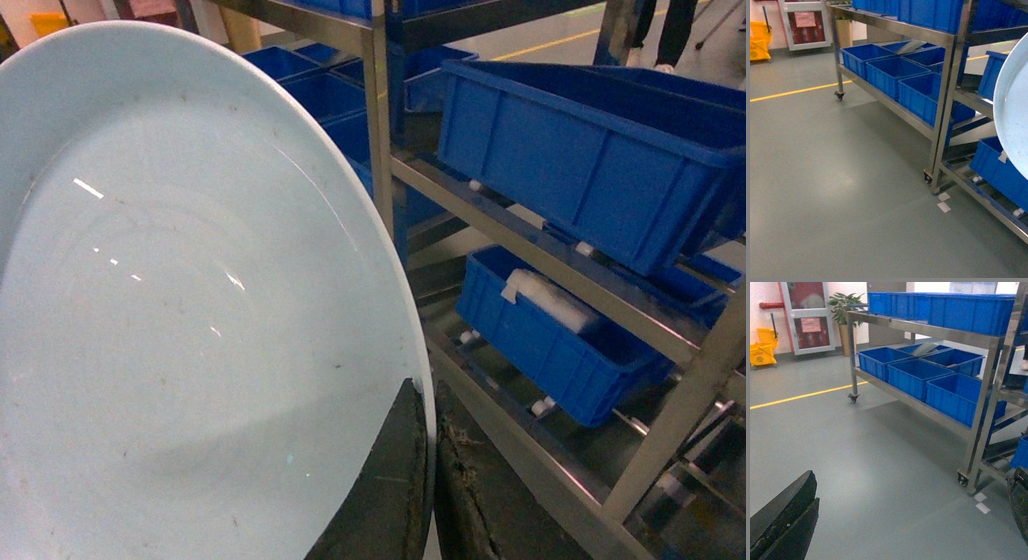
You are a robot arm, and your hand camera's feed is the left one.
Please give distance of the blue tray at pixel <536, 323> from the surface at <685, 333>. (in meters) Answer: 0.409
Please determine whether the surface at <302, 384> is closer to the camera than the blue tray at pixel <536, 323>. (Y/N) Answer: Y
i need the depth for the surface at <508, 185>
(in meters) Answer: 0.755
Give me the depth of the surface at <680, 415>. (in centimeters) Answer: 58.0
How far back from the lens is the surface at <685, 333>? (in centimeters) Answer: 53.6
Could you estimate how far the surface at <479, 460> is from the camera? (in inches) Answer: 2.9
